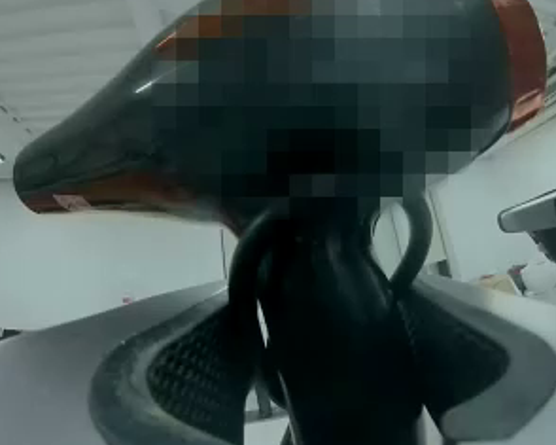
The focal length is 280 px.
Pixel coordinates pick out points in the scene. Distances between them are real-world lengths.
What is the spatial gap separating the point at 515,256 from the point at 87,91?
6.568m

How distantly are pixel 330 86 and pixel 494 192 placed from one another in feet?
19.824

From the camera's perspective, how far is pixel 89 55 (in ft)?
5.869

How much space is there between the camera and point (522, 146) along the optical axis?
12.241ft

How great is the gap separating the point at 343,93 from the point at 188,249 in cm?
398.4

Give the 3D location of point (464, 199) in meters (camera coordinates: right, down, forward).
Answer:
(3.227, -0.251, 4.378)

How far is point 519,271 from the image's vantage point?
3.721m

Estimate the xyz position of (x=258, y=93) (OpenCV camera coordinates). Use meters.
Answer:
(-0.005, -0.028, 0.060)

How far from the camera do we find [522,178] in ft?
12.693

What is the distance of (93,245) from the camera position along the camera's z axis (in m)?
3.625

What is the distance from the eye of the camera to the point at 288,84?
58 millimetres

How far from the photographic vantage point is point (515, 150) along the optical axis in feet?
12.846

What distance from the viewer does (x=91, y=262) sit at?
3.589 meters

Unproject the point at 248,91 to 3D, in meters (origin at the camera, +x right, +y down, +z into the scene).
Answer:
(-0.007, -0.029, 0.060)

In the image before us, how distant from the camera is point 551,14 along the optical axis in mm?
1399
